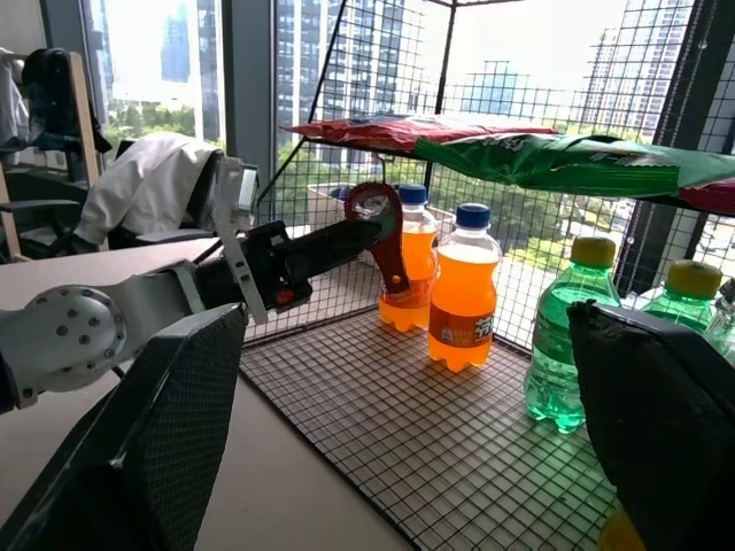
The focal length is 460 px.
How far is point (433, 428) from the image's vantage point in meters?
0.339

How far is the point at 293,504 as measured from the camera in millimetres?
272

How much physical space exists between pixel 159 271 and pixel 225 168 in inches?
3.10

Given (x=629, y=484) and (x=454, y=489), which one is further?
(x=454, y=489)

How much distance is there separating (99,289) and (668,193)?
28.8cm

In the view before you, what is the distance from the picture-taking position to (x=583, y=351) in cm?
9.1

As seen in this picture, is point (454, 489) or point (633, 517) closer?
point (633, 517)

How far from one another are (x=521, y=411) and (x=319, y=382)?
166 millimetres

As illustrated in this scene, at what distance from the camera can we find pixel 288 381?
38.2cm

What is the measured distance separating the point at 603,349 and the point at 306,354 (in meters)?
0.358

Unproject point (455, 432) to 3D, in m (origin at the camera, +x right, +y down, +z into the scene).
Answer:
(0.069, 0.118, 0.336)

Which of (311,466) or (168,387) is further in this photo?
(311,466)

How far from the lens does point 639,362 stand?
0.240 feet

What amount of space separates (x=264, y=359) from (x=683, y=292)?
1.056 feet

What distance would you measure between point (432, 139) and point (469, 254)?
13.3cm

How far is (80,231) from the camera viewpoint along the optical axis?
1.159m

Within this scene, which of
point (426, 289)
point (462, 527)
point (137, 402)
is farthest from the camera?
point (426, 289)

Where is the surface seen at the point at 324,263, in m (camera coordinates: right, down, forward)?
(-0.026, -0.007, 0.315)

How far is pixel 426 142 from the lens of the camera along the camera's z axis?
0.262 meters

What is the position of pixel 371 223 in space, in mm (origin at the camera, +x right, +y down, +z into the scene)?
(7, -37, 333)

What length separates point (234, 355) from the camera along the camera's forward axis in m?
0.094

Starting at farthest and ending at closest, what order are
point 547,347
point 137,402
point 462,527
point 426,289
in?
point 426,289 > point 547,347 > point 462,527 > point 137,402

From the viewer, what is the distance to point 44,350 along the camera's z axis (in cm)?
23.8
